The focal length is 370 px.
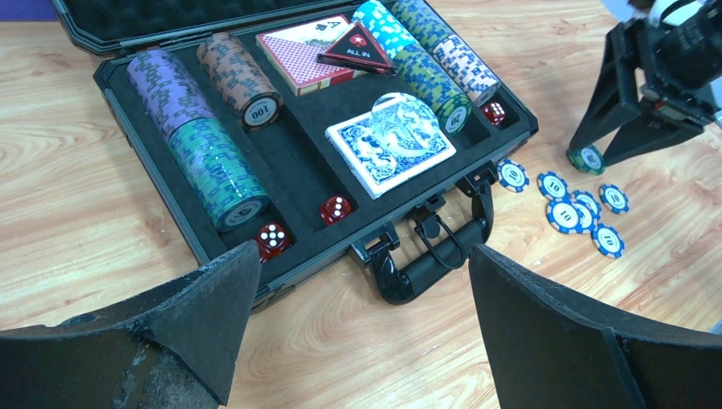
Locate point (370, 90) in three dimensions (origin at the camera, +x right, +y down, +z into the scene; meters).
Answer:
(0.003, -0.102, 0.319)

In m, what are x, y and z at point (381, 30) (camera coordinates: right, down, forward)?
(0.013, -0.167, 0.344)

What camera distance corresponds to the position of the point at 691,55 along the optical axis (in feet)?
0.994

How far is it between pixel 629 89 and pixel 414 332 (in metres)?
0.293

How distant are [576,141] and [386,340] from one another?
28.7cm

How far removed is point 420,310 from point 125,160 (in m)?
0.262

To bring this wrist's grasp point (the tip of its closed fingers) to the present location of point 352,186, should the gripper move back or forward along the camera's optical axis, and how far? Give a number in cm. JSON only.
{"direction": "forward", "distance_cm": 12.0}

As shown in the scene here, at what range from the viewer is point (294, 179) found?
10.91 inches

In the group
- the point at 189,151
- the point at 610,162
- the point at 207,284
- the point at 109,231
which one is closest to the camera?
the point at 207,284

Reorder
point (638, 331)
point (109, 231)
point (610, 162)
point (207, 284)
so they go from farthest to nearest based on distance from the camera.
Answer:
point (610, 162) > point (109, 231) > point (207, 284) > point (638, 331)

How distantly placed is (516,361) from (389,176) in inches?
7.31

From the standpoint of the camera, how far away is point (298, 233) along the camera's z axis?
24.4cm

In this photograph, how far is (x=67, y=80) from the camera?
0.995 feet

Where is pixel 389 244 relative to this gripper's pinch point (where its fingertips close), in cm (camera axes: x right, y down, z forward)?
(1.7, 0.9, 11.7)

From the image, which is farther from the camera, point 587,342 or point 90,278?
point 90,278

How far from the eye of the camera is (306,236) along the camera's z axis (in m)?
0.244

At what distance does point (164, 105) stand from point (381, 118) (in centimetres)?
15.5

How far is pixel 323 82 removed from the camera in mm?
301

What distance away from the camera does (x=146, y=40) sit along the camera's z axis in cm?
27.4

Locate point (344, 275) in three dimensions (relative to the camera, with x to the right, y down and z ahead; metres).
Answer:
(-0.019, 0.054, 0.294)

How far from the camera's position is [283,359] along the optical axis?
25.4cm

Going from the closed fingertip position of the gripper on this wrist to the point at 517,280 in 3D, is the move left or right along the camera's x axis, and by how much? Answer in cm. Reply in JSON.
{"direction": "right", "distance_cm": 4.4}

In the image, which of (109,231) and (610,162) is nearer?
(109,231)

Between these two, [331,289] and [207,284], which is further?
[331,289]

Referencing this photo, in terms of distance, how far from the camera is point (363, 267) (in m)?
0.256

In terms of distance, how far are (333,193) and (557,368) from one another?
0.213 metres

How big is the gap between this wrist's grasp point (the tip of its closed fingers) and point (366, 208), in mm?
117
